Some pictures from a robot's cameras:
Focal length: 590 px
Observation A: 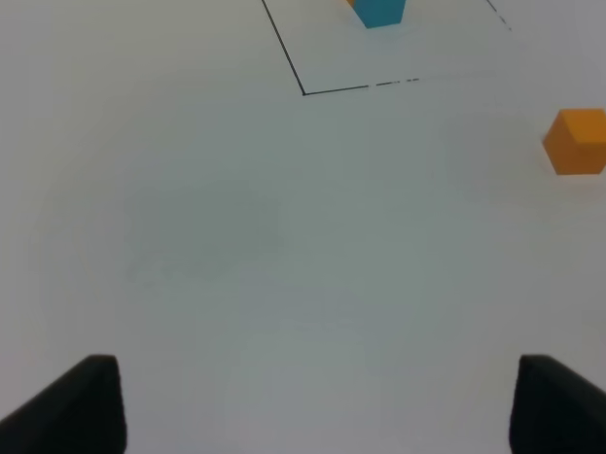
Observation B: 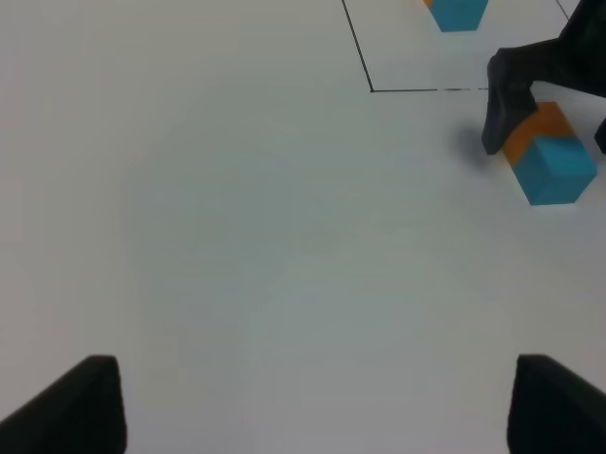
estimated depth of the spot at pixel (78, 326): 343 millimeters
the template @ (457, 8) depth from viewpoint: 560 millimeters
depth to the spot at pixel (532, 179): 450 millimeters
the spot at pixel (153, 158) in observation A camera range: 451 millimeters
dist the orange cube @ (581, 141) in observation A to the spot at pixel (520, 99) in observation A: 98 millimeters
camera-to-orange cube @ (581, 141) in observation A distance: 455 millimeters
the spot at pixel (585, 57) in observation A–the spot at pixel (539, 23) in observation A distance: 65 millimeters
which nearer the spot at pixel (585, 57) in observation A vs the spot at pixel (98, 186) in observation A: the spot at pixel (98, 186) in observation A
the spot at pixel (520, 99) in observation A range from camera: 538 millimeters
